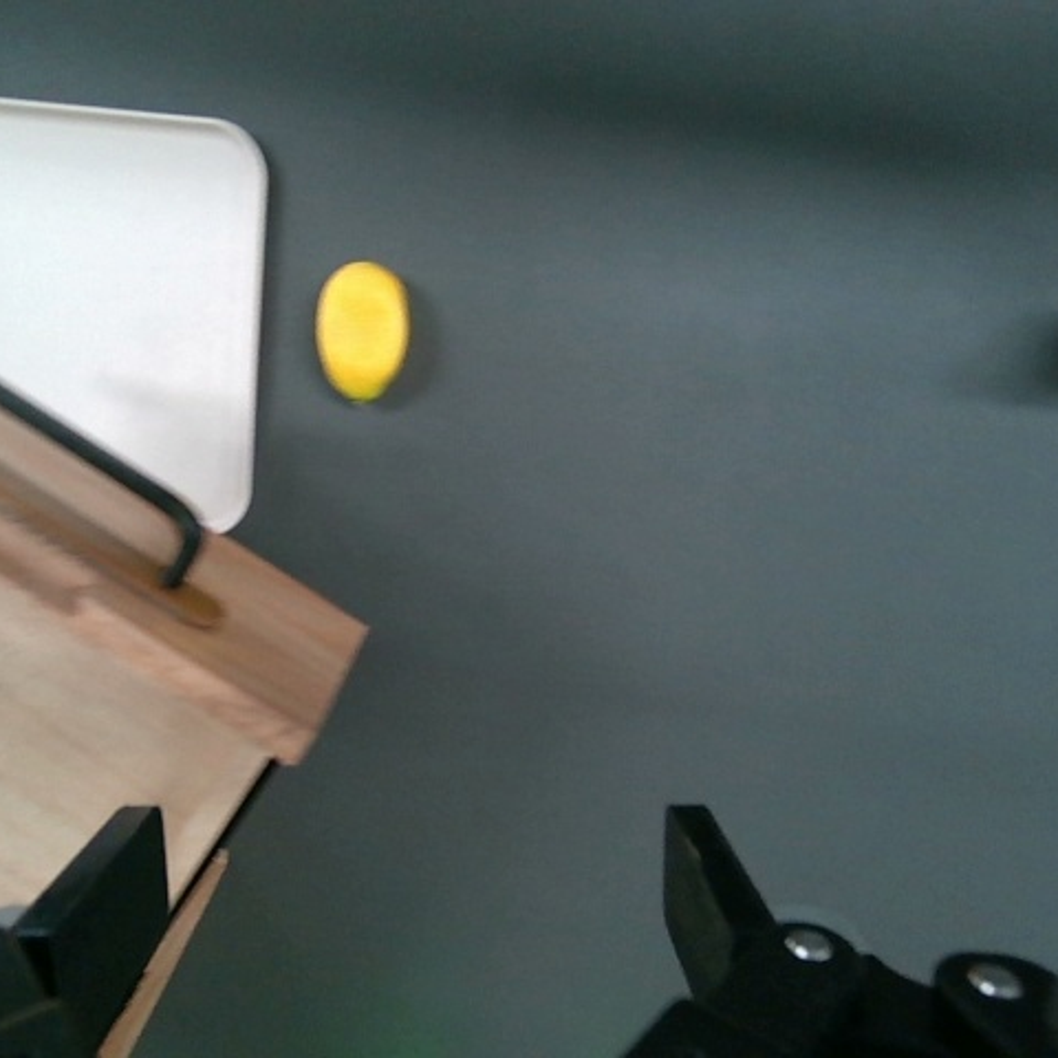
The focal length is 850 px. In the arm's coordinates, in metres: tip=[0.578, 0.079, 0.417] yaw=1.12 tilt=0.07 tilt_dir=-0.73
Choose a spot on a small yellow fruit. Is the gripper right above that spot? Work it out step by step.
Small yellow fruit: pixel (364, 309)
Going straight down, the gripper lands at: (460, 485)
Gap right in the image: about -0.056 m
Gap up in the image: about 0.115 m
Image right, in the arm's axes = (cos(yaw), sin(yaw)) = (cos(1.12), sin(1.12)) = (0.436, 0.900)
Image up, in the arm's axes = (-sin(yaw), cos(yaw)) = (-0.900, 0.436)
Move = gap right * image right + gap up * image up = -0.056 * (0.436, 0.900) + 0.115 * (-0.900, 0.436) = (-0.128, 0.000) m
New position = tip + move = (0.578, 0.079) + (-0.128, 0.000) = (0.450, 0.079) m
Distance to move = sqrt((-0.128)^2 + 0.000^2) = 0.128 m
Lined up (within 0.02 m)? 0.128 >= 0.02, so no
